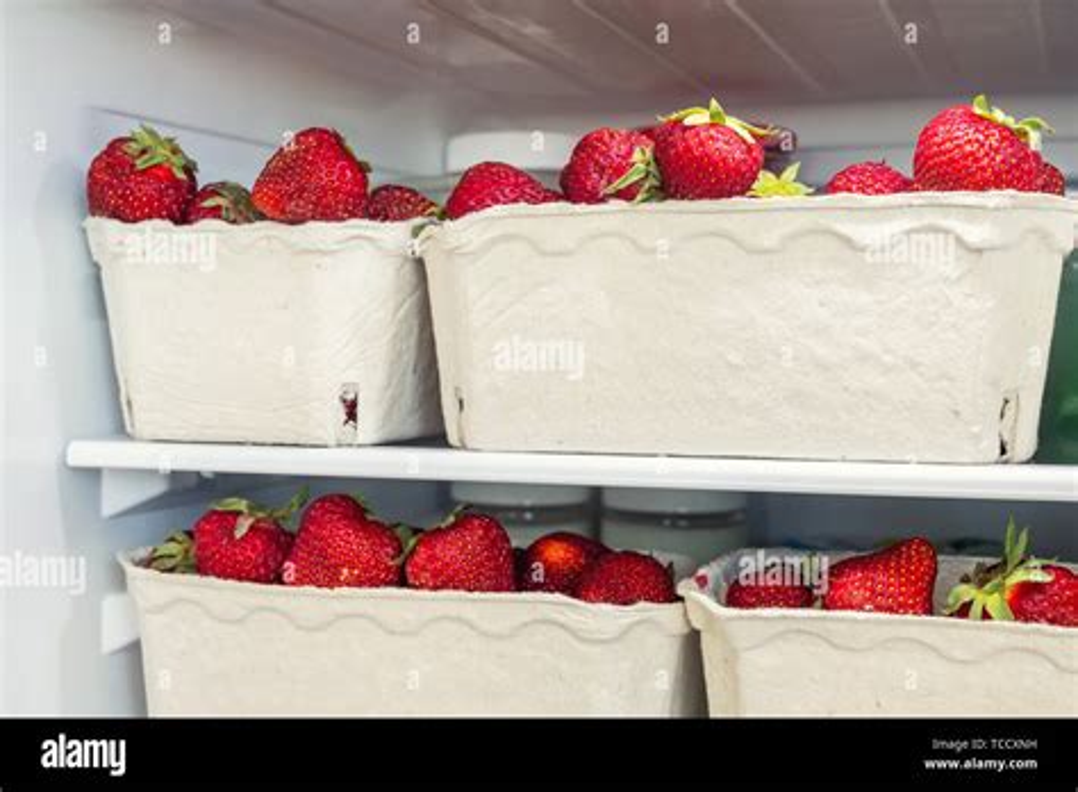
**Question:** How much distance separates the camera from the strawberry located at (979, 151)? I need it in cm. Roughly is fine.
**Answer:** 70cm

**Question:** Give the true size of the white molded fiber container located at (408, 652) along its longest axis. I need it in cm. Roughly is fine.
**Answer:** 19cm

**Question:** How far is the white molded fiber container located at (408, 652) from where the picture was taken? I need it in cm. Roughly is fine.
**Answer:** 75cm

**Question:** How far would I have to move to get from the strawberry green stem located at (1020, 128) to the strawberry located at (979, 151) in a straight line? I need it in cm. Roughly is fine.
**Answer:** 3cm

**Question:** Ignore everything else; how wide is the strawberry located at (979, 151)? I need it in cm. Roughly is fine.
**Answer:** 4cm

